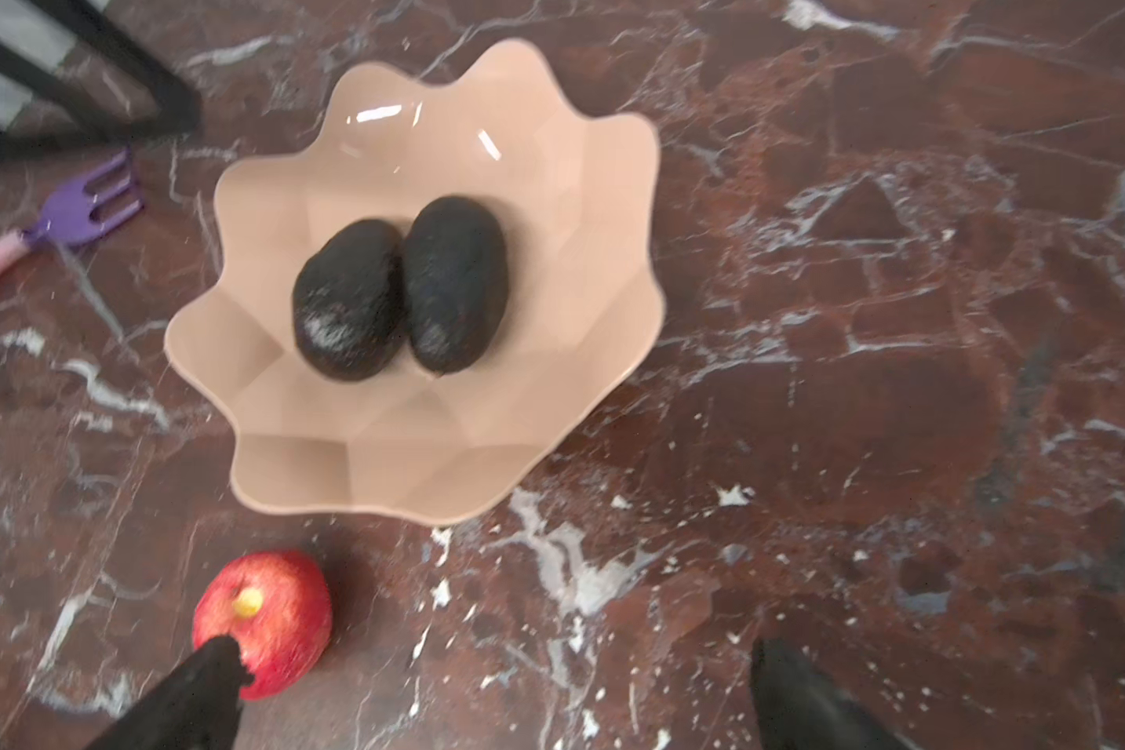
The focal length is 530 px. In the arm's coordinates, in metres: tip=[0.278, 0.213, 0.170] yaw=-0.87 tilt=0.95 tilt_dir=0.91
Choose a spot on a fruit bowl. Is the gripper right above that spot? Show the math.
Fruit bowl: at (410, 444)
Where the gripper would land: (581, 645)
Gap right in the image ≈ -0.074 m
Gap up in the image ≈ 0.083 m
Image right, in the arm's axes = (cos(yaw), sin(yaw)) = (cos(-0.87), sin(-0.87)) = (0.645, -0.764)
Image up, in the arm's axes = (-sin(yaw), cos(yaw)) = (0.764, 0.645)
Move = gap right × image right + gap up × image up = -0.074 × (0.645, -0.764) + 0.083 × (0.764, 0.645) = (0.016, 0.110) m
New position = tip + move = (0.278, 0.213) + (0.016, 0.110) = (0.294, 0.323) m
Distance to move = √(0.016² + 0.110²) = 0.111 m
Lined up (within 0.02 m)? 0.111 ≥ 0.02, so no
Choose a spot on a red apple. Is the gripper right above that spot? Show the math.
Red apple: at (264, 604)
Where the gripper would land: (581, 645)
Gap right in the image ≈ -0.126 m
Gap up in the image ≈ 0.015 m
Image right, in the arm's axes = (cos(yaw), sin(yaw)) = (cos(-0.87), sin(-0.87)) = (0.645, -0.764)
Image up, in the arm's axes = (-sin(yaw), cos(yaw)) = (0.764, 0.645)
Move = gap right × image right + gap up × image up = -0.126 × (0.645, -0.764) + 0.015 × (0.764, 0.645) = (-0.070, 0.106) m
New position = tip + move = (0.278, 0.213) + (-0.070, 0.106) = (0.208, 0.319) m
Distance to move = √((-0.070)² + 0.106²) = 0.127 m
Lined up (within 0.02 m)? 0.127 ≥ 0.02, so no
